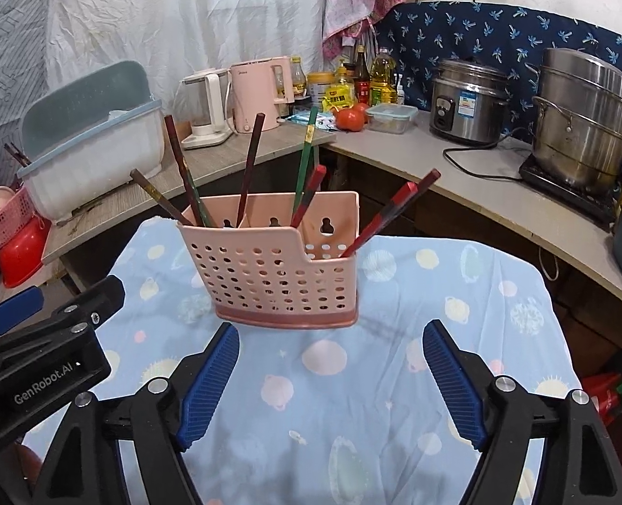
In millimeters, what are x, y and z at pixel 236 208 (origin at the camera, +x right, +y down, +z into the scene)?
(-85, -50, 320)

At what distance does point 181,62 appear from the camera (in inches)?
27.99

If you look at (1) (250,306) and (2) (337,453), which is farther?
(1) (250,306)

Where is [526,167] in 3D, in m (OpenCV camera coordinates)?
(0.513, -0.207, 0.530)

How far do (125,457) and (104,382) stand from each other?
11.0 cm

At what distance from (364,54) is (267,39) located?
382 millimetres

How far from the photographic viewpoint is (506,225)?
0.449 m

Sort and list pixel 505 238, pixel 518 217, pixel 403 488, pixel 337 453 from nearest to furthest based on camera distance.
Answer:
pixel 403 488
pixel 337 453
pixel 518 217
pixel 505 238

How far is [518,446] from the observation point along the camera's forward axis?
0.137 ft

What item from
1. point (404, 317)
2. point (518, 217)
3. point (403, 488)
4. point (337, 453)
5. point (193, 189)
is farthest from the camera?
point (518, 217)

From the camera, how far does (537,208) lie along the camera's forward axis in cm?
46.8

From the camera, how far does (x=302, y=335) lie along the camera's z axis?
33.1 centimetres

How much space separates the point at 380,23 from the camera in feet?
3.236

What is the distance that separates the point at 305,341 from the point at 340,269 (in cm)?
10.1

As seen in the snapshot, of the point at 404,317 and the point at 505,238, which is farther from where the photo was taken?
the point at 505,238

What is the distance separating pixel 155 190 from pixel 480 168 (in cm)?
70.1

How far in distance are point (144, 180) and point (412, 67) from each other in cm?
124.9

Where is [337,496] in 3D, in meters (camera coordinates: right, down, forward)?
(0.019, 0.214, 0.185)

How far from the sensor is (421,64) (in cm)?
98.3

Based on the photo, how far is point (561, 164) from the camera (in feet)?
1.478

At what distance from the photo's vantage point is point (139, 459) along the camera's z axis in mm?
45

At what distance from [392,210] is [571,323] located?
682mm

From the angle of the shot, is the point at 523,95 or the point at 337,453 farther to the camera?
the point at 523,95
